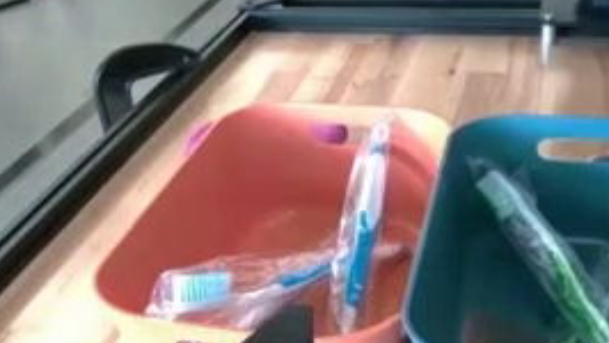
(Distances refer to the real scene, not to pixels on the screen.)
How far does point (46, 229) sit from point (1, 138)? About 261.4 cm
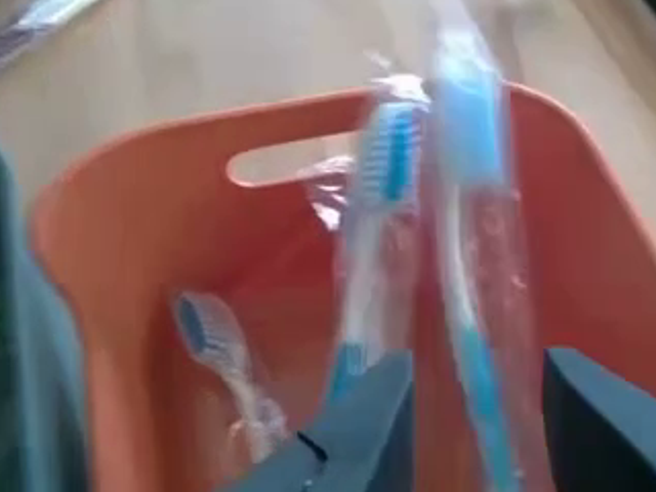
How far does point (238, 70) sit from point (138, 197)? About 13.6 cm
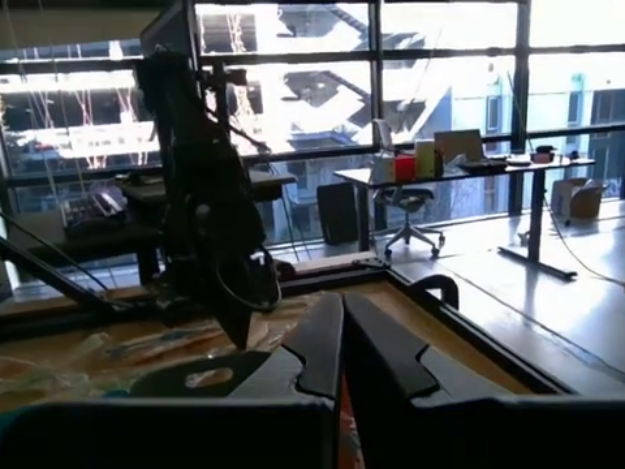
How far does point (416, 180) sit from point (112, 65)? About 240.7 cm
